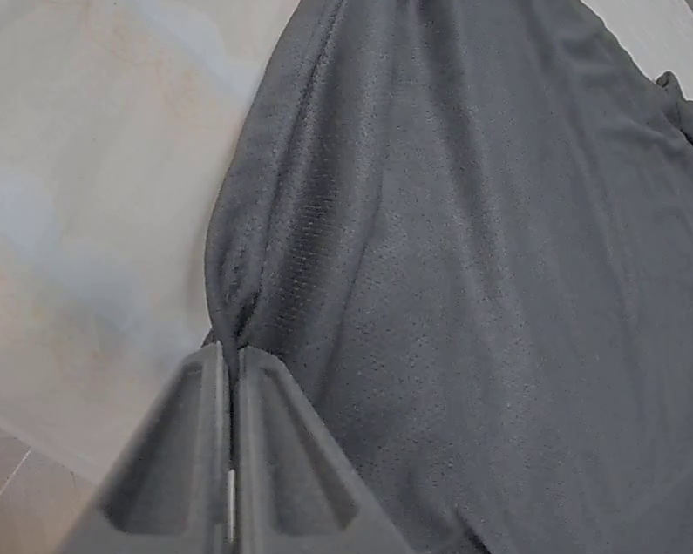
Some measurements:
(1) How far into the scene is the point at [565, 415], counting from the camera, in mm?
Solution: 200 mm
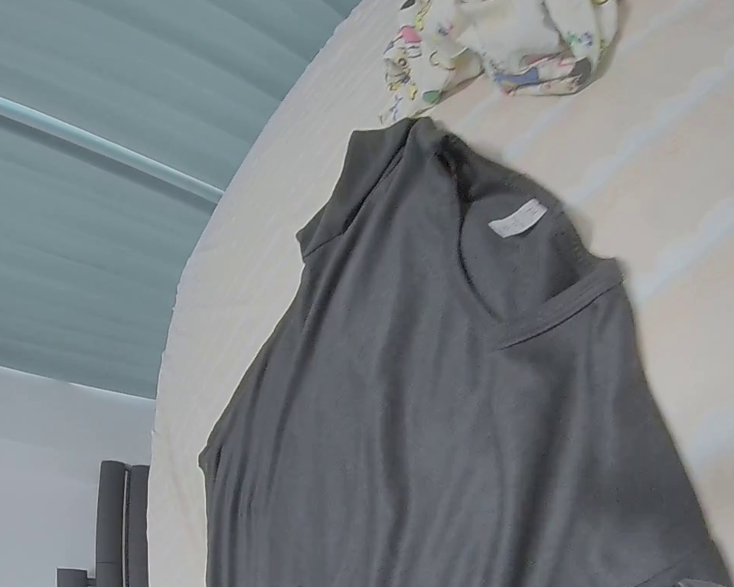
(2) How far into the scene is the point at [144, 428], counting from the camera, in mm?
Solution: 2386 mm
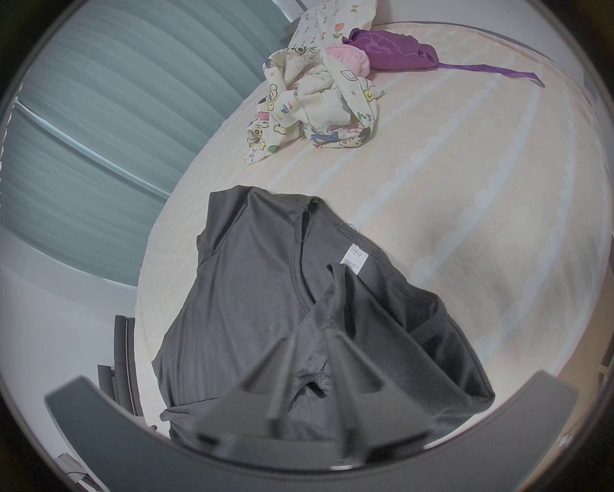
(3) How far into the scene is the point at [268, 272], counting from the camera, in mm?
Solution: 191 mm
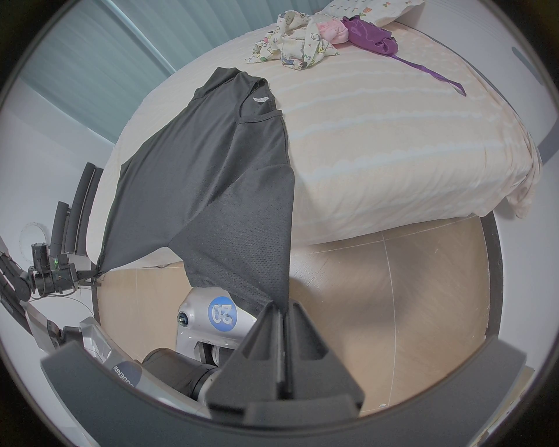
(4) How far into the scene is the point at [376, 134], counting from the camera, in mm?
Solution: 176 mm
